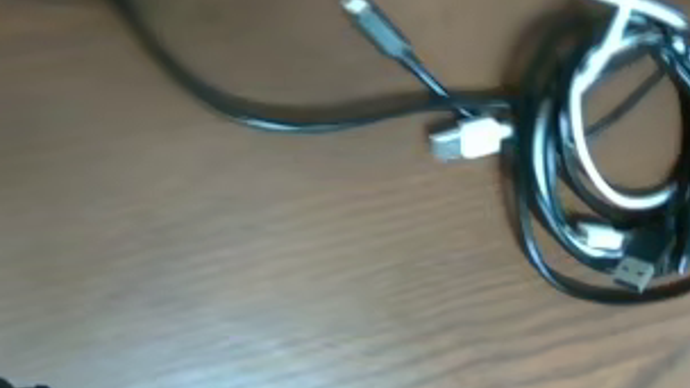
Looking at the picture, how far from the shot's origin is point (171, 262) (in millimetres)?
258

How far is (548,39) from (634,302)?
0.386ft

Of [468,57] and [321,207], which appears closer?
[321,207]

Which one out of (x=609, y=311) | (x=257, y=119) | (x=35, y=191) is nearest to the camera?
(x=35, y=191)

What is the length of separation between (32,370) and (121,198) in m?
0.062

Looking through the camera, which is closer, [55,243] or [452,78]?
[55,243]

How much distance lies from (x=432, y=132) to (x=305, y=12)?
67 mm

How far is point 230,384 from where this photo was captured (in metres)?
0.262

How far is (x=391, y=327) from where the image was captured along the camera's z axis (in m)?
0.280

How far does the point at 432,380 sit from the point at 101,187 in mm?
141

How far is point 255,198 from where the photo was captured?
26.7 centimetres

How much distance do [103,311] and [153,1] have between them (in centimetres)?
10.8

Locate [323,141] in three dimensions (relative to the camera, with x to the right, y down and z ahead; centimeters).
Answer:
(-0.8, -2.0, 27.6)

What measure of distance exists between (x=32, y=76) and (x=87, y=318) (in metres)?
0.082

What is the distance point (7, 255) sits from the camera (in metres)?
0.243

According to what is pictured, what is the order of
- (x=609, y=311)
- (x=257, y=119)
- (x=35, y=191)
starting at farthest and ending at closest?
(x=609, y=311) → (x=257, y=119) → (x=35, y=191)

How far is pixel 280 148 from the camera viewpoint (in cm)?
27.1

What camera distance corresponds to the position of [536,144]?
282mm

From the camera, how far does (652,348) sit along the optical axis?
314 millimetres

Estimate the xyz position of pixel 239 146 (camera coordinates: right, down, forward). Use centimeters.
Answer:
(-3.7, -1.7, 26.7)

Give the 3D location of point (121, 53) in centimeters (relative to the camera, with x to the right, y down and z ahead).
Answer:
(-7.7, -4.9, 25.6)

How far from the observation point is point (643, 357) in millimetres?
313

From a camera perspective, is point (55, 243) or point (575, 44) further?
point (575, 44)
